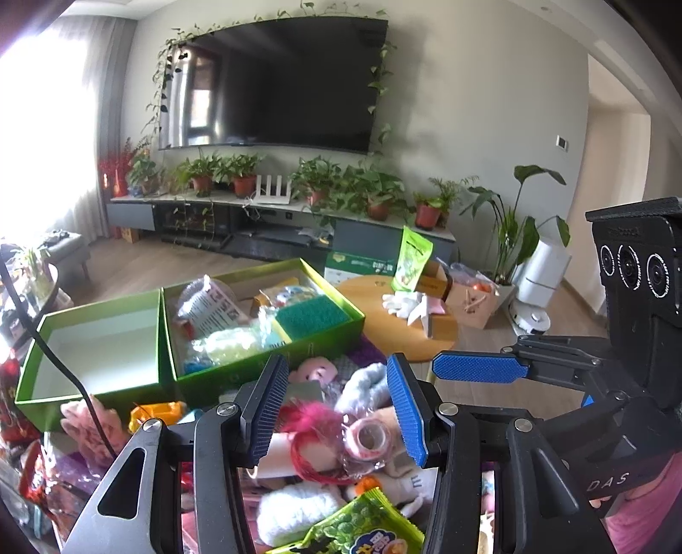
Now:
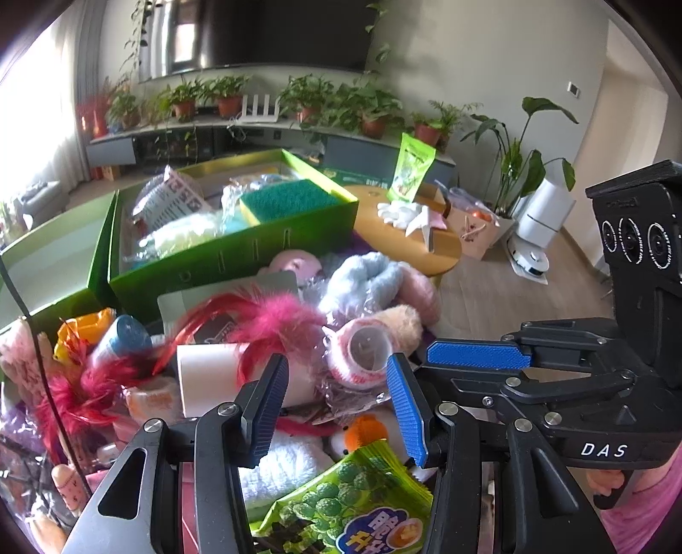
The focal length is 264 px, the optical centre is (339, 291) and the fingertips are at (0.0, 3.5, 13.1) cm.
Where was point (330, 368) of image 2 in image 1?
[346, 448]
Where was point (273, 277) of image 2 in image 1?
[305, 386]
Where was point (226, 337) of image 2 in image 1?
[278, 429]
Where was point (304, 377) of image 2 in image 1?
[330, 454]
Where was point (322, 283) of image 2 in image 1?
[338, 386]
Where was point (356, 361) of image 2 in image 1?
[362, 444]
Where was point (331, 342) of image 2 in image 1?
[346, 433]
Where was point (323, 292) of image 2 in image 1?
[339, 395]
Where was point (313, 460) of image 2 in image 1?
[335, 501]
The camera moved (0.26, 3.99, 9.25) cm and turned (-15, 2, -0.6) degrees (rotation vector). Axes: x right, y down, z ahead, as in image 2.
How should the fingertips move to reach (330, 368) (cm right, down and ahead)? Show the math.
Same point in image 1: (346, 448)
Lens distortion: too large to triangulate
Estimated depth: about 14.1 cm
Right of the camera = (x - centre x) * depth / focal length = (330 - 339) * 14.1 / 264 = -0.5 cm
Down from the camera = (y - centre y) * depth / focal length = (368 - 291) * 14.1 / 264 = 4.1 cm
From the fingertips = (right, down, depth) - fingertips = (-0.5, 4.1, 14.1) - (0.0, 3.5, 13.1) = (-0.5, 0.6, 1.0) cm
Between the fingers? maybe
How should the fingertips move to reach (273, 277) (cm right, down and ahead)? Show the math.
Same point in image 1: (305, 386)
Lens distortion: too large to triangulate
Estimated depth: about 20.6 cm
Right of the camera = (x - centre x) * depth / focal length = (273 - 339) * 20.6 / 264 = -5.2 cm
Down from the camera = (y - centre y) * depth / focal length = (277 - 291) * 20.6 / 264 = -1.1 cm
From the fingertips = (right, down, depth) - fingertips = (-5.2, -1.1, 20.6) - (0.0, 3.5, 13.1) = (-5.2, -4.6, 7.5) cm
Between the fingers? no
